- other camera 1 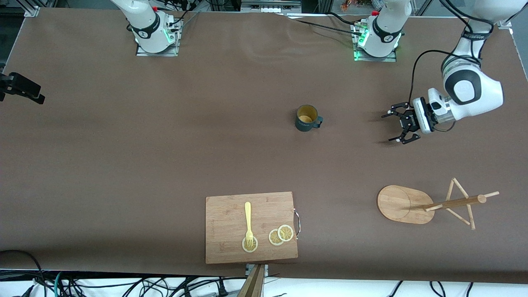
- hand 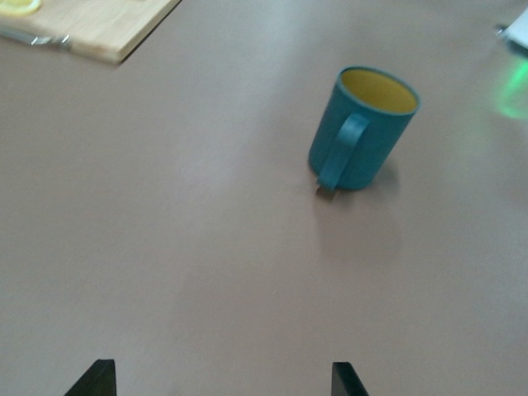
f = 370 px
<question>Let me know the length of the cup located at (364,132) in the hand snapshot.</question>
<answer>around 13.6cm</answer>
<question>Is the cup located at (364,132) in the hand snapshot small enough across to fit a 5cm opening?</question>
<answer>no</answer>
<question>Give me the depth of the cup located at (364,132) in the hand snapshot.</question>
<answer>around 32.5cm</answer>
